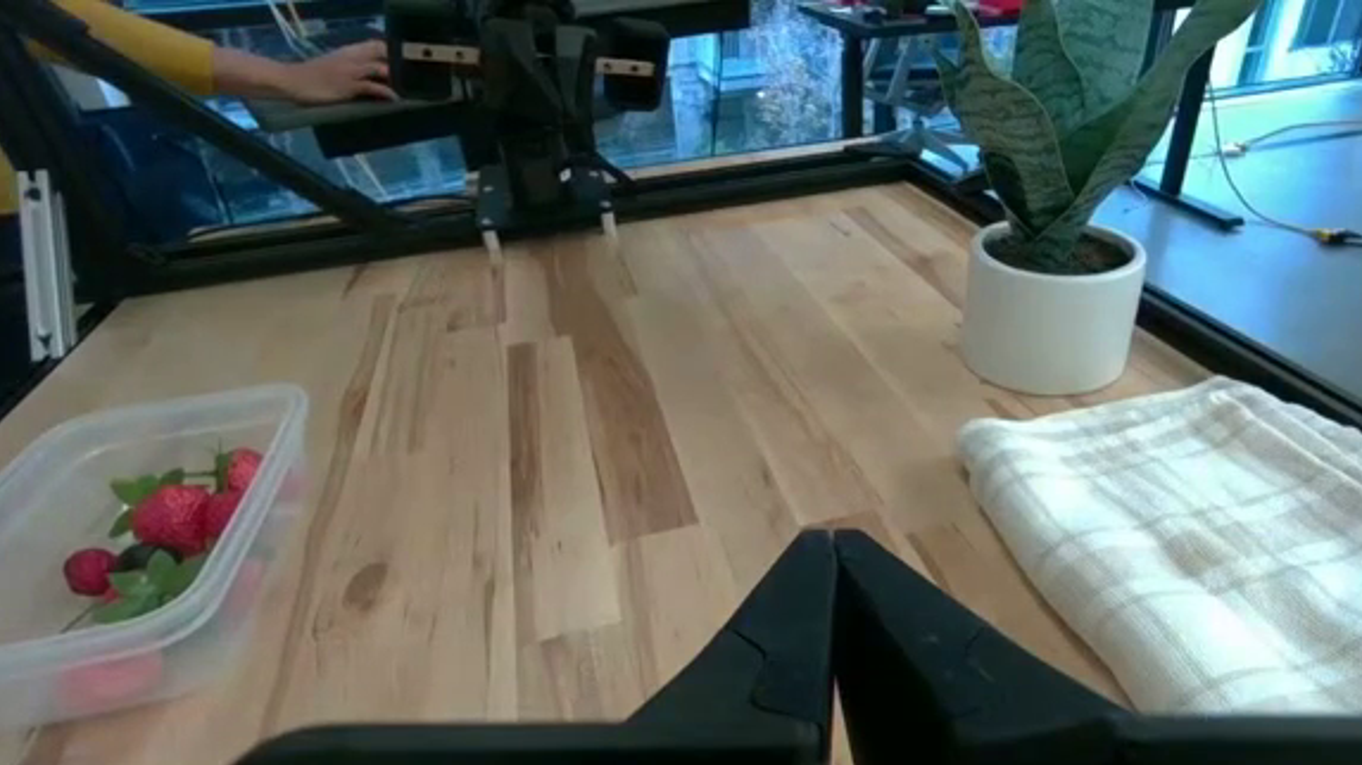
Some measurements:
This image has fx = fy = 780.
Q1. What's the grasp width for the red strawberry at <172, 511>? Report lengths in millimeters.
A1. 32

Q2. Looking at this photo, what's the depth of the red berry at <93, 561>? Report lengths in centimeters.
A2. 34

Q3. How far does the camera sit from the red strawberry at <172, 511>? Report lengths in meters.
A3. 0.33

